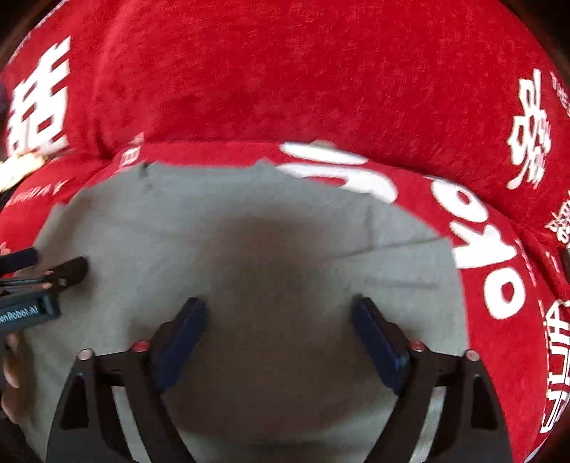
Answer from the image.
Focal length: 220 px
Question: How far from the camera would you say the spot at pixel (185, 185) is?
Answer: About 0.178 m.

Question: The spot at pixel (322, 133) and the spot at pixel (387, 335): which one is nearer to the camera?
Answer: The spot at pixel (387, 335).

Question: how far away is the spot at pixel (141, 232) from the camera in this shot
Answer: About 0.142 m.

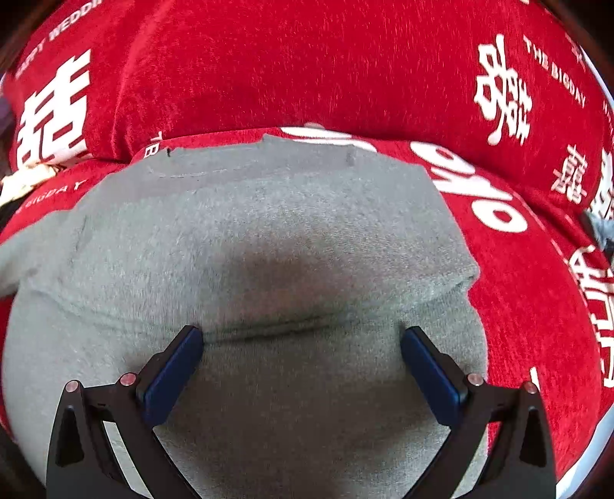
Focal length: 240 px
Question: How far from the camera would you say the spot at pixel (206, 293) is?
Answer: About 0.113 m.

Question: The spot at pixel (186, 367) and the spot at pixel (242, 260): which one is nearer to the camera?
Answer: The spot at pixel (186, 367).

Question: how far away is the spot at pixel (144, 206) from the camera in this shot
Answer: About 0.160 m.

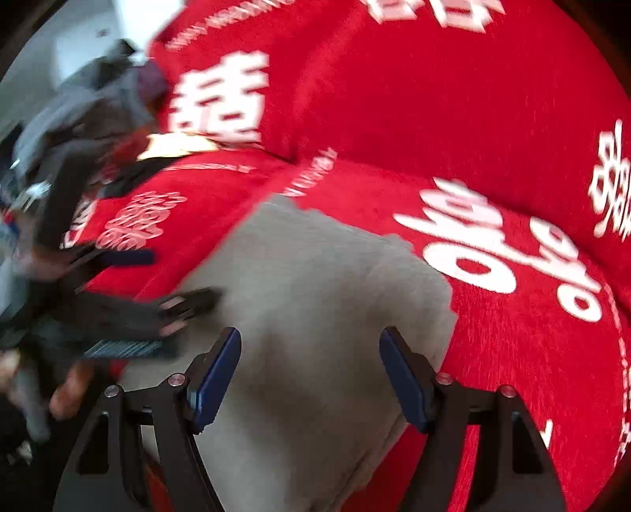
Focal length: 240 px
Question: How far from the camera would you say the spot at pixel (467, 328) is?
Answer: About 0.174 m.

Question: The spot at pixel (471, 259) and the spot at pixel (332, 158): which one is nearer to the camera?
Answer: The spot at pixel (471, 259).

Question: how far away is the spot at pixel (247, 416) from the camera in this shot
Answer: About 0.117 m.

